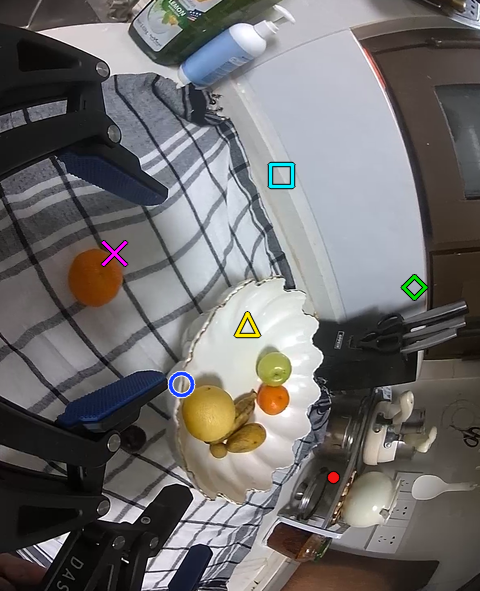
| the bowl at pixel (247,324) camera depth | 33.7 cm |
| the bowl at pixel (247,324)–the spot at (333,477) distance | 59.6 cm |
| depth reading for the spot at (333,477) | 55.1 cm |
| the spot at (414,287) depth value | 39.5 cm |
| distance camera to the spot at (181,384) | 17.8 cm |
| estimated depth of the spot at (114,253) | 20.9 cm |
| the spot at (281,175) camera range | 37.4 cm |
